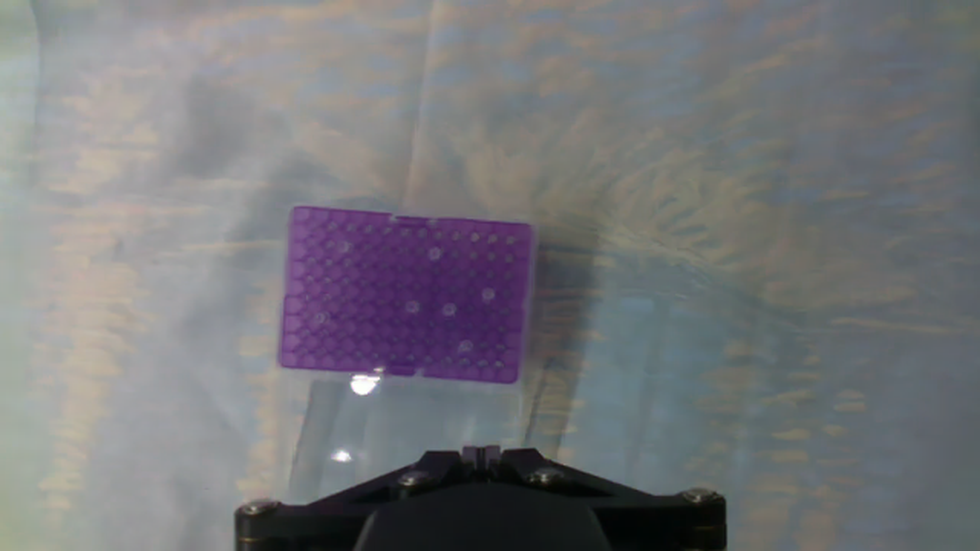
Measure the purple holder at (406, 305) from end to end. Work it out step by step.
Real span ≈ 11.8 cm
Opposite edges: (286, 286), (529, 305)
Span in pixels = √((529 - 286)² + (305 - 286)²) = 244 px
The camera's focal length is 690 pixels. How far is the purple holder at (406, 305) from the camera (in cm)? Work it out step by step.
Distance from the camera = focal length · real span / span in pixels = 690 · 11.8 / 244 = 33.4 cm
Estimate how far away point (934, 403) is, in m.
0.39
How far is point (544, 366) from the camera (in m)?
0.38
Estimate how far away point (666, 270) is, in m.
0.38
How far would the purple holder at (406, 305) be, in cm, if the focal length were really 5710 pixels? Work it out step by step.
Distance from the camera = focal length · real span / span in pixels = 5710 · 11.8 / 244 = 276.1 cm
